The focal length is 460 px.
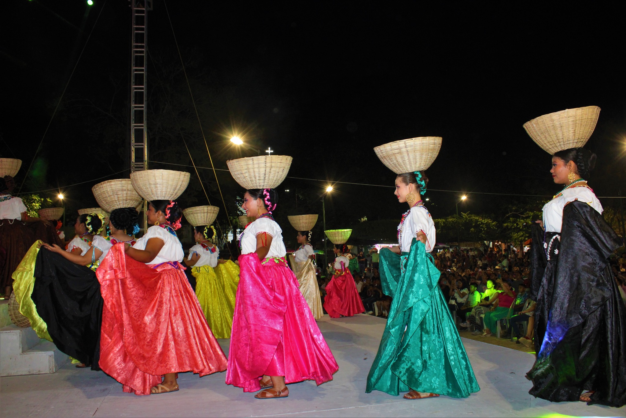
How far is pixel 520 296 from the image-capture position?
866 cm

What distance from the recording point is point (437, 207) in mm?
39562

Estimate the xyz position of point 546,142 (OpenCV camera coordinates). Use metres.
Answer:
(1.97, -0.56, 3.84)

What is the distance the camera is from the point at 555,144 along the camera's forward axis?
3.79 metres

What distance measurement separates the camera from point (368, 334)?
684 centimetres

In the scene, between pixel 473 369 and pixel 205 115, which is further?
pixel 205 115

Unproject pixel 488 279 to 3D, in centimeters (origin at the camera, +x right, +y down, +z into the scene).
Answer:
(402, 161, 1044)

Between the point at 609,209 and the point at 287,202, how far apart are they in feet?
57.1

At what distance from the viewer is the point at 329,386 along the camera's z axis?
4.06 metres

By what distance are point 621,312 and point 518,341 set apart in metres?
5.62

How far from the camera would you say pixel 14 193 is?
51.8 ft

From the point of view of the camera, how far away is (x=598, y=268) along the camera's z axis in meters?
3.29

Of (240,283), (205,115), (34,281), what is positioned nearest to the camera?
(240,283)

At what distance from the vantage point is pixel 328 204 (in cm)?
3020

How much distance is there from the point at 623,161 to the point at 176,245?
805 inches

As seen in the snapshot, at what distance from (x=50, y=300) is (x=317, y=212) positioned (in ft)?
82.6

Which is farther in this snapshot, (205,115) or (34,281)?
(205,115)

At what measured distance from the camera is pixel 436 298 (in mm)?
3633

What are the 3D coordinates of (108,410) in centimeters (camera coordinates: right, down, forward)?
(-162, 159, 360)

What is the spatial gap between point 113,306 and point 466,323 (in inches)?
326

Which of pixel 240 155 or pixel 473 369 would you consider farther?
pixel 240 155

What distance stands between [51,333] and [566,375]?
4.81 m

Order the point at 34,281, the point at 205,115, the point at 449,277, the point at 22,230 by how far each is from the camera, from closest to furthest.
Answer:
1. the point at 34,281
2. the point at 22,230
3. the point at 449,277
4. the point at 205,115
